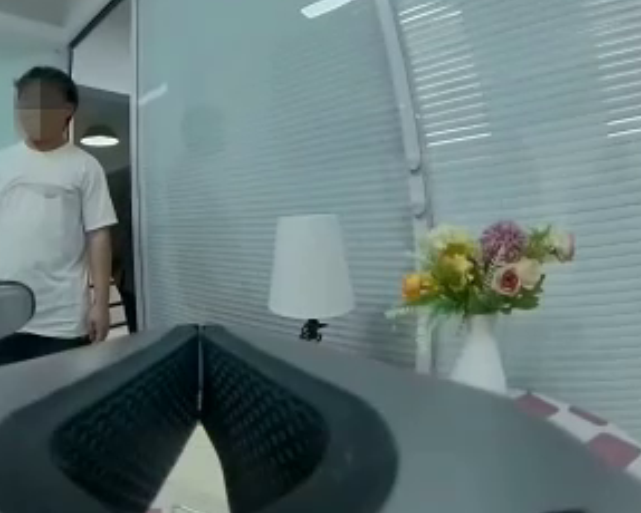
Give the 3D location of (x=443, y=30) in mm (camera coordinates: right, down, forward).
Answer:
(313, -481, 675)

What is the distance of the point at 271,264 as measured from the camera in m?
0.995

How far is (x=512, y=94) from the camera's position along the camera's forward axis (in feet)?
2.129

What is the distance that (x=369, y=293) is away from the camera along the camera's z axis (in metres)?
0.871

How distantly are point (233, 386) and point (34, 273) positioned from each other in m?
1.137

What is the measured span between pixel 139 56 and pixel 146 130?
0.378 m

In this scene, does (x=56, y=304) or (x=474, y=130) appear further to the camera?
(x=56, y=304)

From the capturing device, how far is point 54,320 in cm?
91.5

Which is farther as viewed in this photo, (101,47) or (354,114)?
(101,47)

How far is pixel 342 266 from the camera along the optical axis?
2.073 ft

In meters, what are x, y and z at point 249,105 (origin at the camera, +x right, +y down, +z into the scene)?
(-0.202, -0.455, 0.947)

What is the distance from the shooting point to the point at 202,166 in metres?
1.074

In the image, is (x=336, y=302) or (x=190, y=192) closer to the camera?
(x=336, y=302)

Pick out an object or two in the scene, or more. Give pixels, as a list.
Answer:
- tabletop (592,447)

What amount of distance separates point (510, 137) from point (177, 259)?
109.0 centimetres

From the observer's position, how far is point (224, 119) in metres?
0.998

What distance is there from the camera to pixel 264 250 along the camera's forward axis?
1.000 m

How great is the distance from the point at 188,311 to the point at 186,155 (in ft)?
1.898
